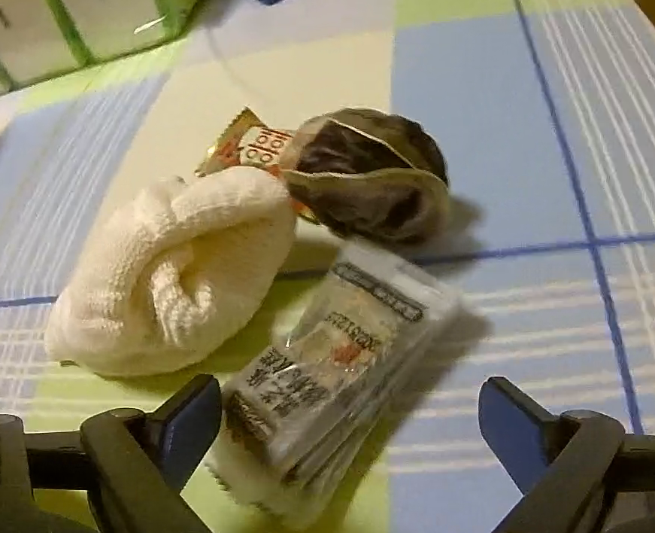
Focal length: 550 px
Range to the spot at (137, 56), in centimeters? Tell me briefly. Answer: From where the picture was taken, the spot at (137, 56) is about 37.2 centimeters away.
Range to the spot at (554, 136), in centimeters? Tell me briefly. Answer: From where the picture was taken, the spot at (554, 136) is about 22.5 centimeters away.
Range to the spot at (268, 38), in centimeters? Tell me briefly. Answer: From where the picture was taken, the spot at (268, 38) is about 33.6 centimeters away.
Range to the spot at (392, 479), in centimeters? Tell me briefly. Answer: From where the picture was taken, the spot at (392, 479) is about 15.7 centimeters away.
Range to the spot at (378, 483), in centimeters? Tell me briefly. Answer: From where the picture was taken, the spot at (378, 483) is about 15.7 centimeters away.
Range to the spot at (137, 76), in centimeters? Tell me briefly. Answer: From where the picture was taken, the spot at (137, 76) is about 35.1 centimeters away.
